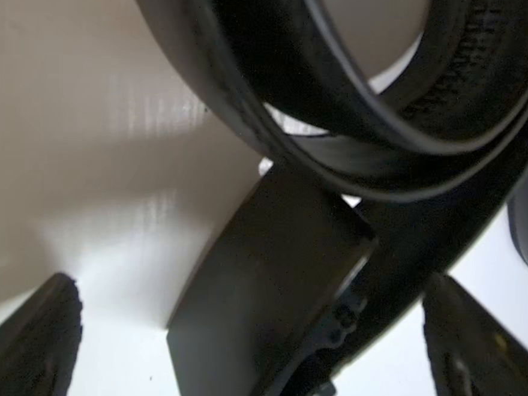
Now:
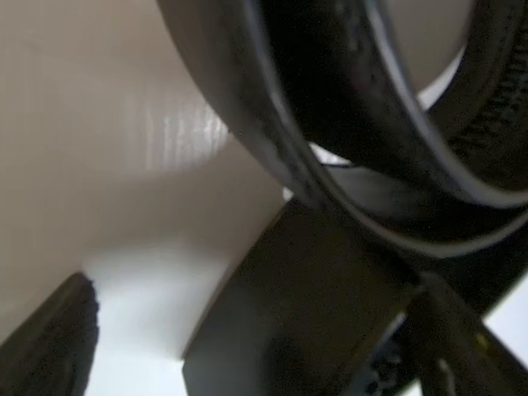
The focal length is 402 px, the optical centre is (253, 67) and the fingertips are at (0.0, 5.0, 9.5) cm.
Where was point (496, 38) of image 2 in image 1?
[451, 18]
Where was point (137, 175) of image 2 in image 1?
[119, 149]
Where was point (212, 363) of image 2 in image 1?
[195, 328]
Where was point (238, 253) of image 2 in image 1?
[219, 223]
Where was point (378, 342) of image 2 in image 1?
[340, 289]
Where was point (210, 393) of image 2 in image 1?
[193, 357]
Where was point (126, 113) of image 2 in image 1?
[109, 91]
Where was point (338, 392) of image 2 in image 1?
[302, 339]
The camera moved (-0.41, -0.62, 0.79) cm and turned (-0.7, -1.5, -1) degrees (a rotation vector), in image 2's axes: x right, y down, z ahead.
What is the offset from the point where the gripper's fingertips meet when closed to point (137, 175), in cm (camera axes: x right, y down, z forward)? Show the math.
Same point in image 1: (119, 149)
Lens distortion: small
Corrected for the turn = (119, 149) rotated by (0.7, 1.5, 1) degrees = (130, 141)
Shift in y = 141 − 175 = -34 px
Pixels from centre = 141 − 67 = 74 px
Depth = (focal length × move down − pixels from centre × move ahead) ÷ shift = (402 × (-0.62) − 74 × 0.79) ÷ (-34) = (-249.24 − 58.46) ÷ (-34) = -307.7 ÷ (-34) = 9.0 cm
Right of the camera = (x − centre x) × depth ÷ focal length = (137 − 253) × 9.0 ÷ 402 = -2.6 cm
Down from the camera = (y − centre y) × depth ÷ focal length = (175 − 67) × 9.0 ÷ 402 = 2.4 cm
Offset = (right, down, depth) − fingertips = (-2.6, 2.4, 9.0) − (0.0, 5.0, 9.5) = (-2.6, -2.6, -0.5) cm
Would closing now pinch that exact spot? no
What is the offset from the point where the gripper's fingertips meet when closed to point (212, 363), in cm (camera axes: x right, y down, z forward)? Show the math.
Same point in image 1: (195, 328)
Lens distortion: small
Corrected for the turn = (195, 328) rotated by (0.7, 1.5, 1) degrees = (202, 319)
Shift in y = 319 − 363 = -44 px
Pixels from centre = 319 − 67 = 252 px
Depth = (focal length × move down − pixels from centre × move ahead) ÷ shift = (402 × (-0.62) − 252 × 0.79) ÷ (-44) = (-249.24 − 199.08) ÷ (-44) = -448.32 ÷ (-44) = 10.2 cm
Right of the camera ≈ -1.0 cm
Down from the camera ≈ 7.0 cm
Offset = (right, down, depth) − fingertips = (-1.0, 7.0, 10.2) − (0.0, 5.0, 9.5) = (-1.0, 2.0, 0.7) cm
Would closing now pinch that exact spot? no
